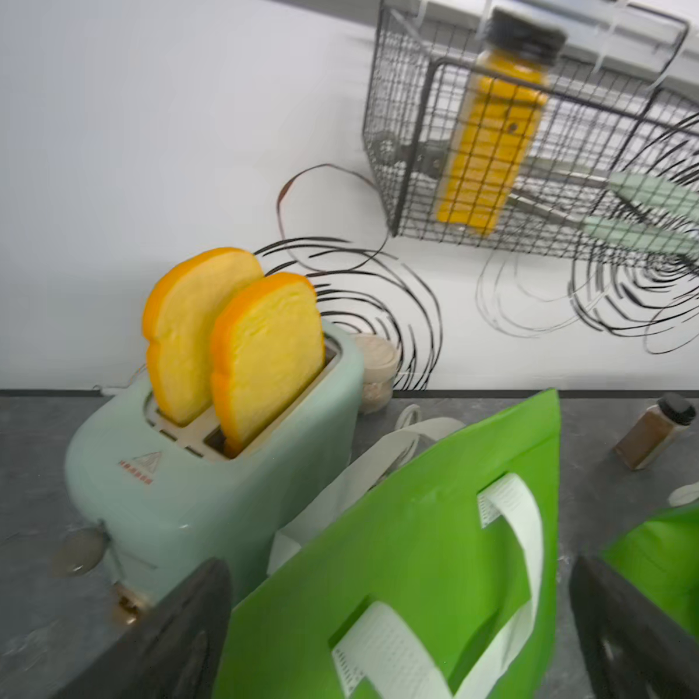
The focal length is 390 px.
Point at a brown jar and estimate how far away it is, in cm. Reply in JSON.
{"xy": [667, 418], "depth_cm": 50.5}
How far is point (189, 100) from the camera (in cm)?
33.7
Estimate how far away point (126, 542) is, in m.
0.22
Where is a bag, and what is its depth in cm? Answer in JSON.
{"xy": [410, 600], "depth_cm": 19.1}
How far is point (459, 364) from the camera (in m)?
0.60
